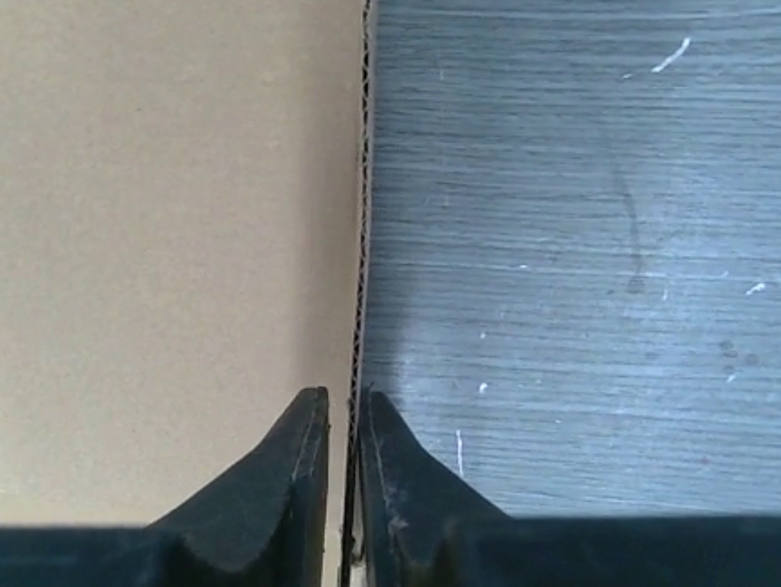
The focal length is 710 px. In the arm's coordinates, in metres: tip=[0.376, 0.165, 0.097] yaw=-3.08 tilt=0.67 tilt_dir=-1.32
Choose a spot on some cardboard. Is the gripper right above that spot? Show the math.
Cardboard: at (71, 94)
Spot straight below the gripper: (381, 314)
Gap right in the picture ≈ -0.097 m
Gap up in the picture ≈ 0.070 m
Picture right, in the arm's axes = (cos(yaw), sin(yaw)) = (cos(-3.08), sin(-3.08)) = (-0.998, -0.062)
Picture up, in the arm's axes = (-sin(yaw), cos(yaw)) = (0.062, -0.998)
Move = gap right × picture right + gap up × picture up = -0.097 × (-0.998, -0.062) + 0.070 × (0.062, -0.998) = (0.101, -0.064) m
New position = tip + move = (0.376, 0.165) + (0.101, -0.064) = (0.477, 0.101) m
Distance to move = √(0.101² + (-0.064)²) = 0.120 m
Lined up (within 0.02 m)? 0.120 ≥ 0.02, so no
